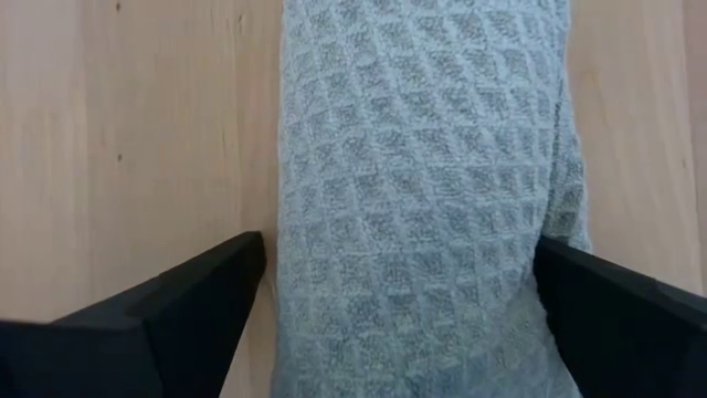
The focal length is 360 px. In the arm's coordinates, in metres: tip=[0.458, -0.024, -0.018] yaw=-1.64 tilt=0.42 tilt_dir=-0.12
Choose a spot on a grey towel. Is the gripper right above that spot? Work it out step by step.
Grey towel: pixel (433, 169)
Where the gripper would land: (388, 261)
Gap right in the image ≈ 0.004 m
Gap up in the image ≈ 0.022 m
Image right, in the arm's axes = (cos(yaw), sin(yaw)) = (cos(-1.64), sin(-1.64)) = (-0.069, -0.998)
Image up, in the arm's axes = (-sin(yaw), cos(yaw)) = (0.998, -0.069)
Move = gap right × image right + gap up × image up = 0.004 × (-0.069, -0.998) + 0.022 × (0.998, -0.069) = (0.022, -0.006) m
Goal = tip + move = (0.458, -0.024) + (0.022, -0.006) = (0.480, -0.030) m
Distance to move = √(0.022² + (-0.006)²) = 0.023 m
Lined up (within 0.02 m)? 0.023 ≥ 0.02, so no
